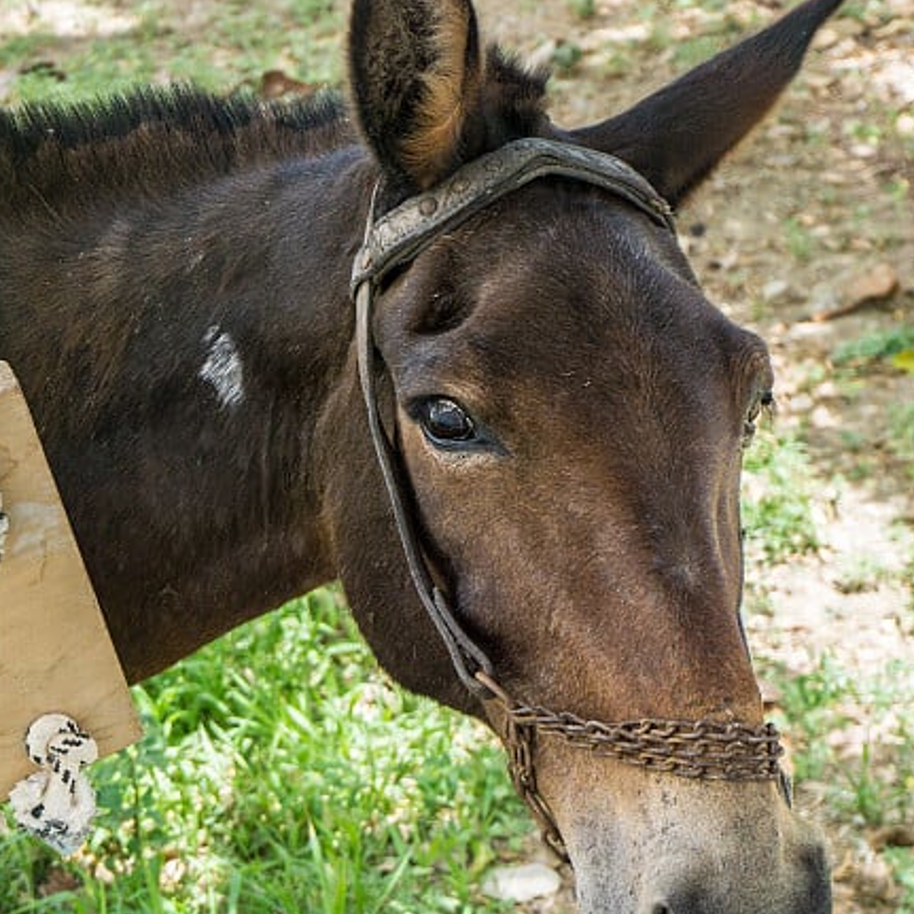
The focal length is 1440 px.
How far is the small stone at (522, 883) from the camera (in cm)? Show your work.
Edge pixels: (483, 888), (560, 880)
Actual size: about 21.5 cm
Size in pixels = sqrt((560 - 483)^2 + (888 - 880)^2) = 77 px
Depth = focal length * actual size / size in pixels = 1440 * 21.5 / 77 = 402.1 cm
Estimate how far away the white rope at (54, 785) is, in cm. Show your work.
Edge pixels: (76, 720), (44, 844)
Actual size: about 16.8 cm
Size in pixels = sqrt((76 - 44)^2 + (844 - 720)^2) = 128 px
Depth = focal length * actual size / size in pixels = 1440 * 16.8 / 128 = 189.0 cm
